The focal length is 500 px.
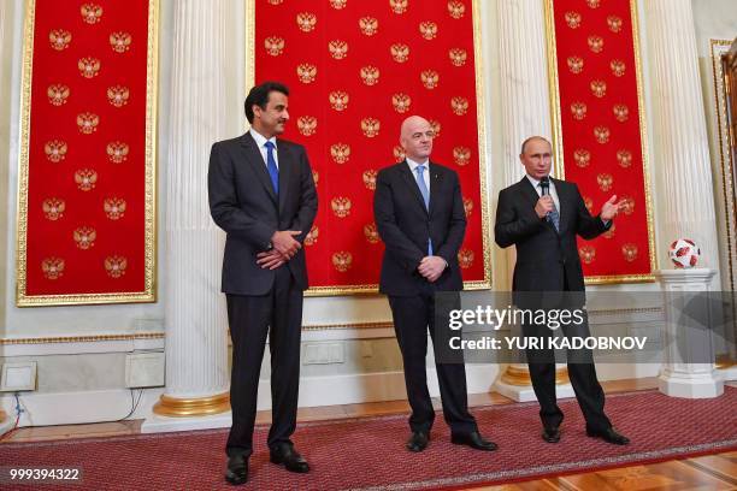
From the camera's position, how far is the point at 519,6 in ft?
12.5

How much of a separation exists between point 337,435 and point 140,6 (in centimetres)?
316

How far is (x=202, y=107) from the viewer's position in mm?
3156

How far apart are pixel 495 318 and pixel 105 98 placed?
3.21 m

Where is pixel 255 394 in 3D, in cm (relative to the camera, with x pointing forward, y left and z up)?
(218, 49, -64)

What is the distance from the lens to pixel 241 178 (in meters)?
2.20

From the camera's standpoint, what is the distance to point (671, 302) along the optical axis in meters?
3.65

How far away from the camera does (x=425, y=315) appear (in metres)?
2.50

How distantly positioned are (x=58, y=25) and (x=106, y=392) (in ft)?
8.12

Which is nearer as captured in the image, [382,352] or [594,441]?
[594,441]

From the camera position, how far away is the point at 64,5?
3414 millimetres

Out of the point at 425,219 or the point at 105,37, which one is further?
the point at 105,37

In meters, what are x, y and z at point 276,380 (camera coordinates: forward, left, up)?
(2.21, 0.40, -0.59)

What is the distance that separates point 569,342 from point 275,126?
172 centimetres

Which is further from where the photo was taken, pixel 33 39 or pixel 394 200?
pixel 33 39

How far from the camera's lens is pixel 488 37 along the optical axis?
4.08 m

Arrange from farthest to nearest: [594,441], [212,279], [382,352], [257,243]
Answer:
[382,352]
[212,279]
[594,441]
[257,243]

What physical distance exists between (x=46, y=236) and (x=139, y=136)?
2.89 ft

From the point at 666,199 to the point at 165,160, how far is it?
3.91 m

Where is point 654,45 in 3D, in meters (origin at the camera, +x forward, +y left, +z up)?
(4.26, -2.42, 1.69)

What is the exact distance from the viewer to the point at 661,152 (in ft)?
13.7

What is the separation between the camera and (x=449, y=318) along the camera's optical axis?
2482 millimetres

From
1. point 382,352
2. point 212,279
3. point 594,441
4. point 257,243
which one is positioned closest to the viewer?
point 257,243
